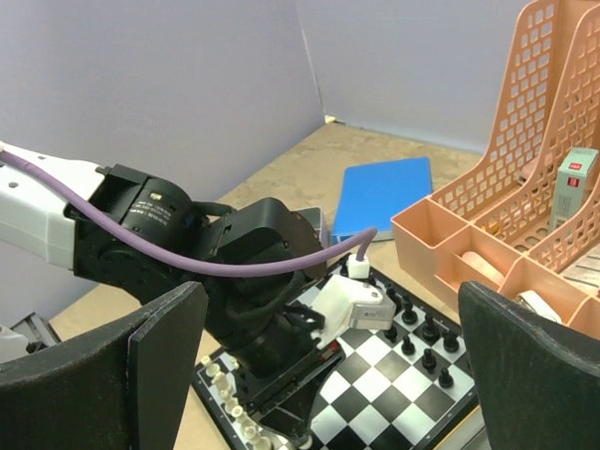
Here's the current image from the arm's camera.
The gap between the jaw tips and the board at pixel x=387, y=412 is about 34 cm.
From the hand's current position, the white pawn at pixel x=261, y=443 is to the left.
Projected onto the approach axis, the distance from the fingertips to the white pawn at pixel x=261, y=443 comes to 4 cm.
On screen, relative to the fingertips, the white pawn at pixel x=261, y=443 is lower.
